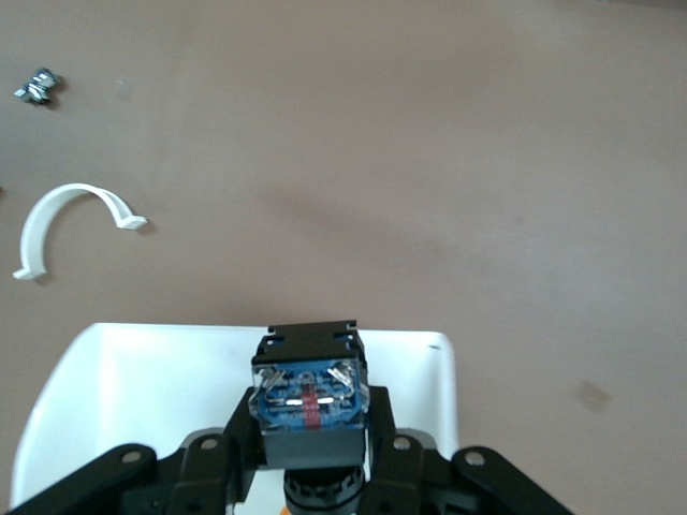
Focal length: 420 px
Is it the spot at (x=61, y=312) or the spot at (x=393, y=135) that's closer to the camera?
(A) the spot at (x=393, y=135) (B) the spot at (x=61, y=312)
A
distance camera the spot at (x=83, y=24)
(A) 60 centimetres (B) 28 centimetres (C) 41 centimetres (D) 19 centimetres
A
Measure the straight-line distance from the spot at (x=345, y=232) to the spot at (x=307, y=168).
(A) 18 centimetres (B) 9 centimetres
B
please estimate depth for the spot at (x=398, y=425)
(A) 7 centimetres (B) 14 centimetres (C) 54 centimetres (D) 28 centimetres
D
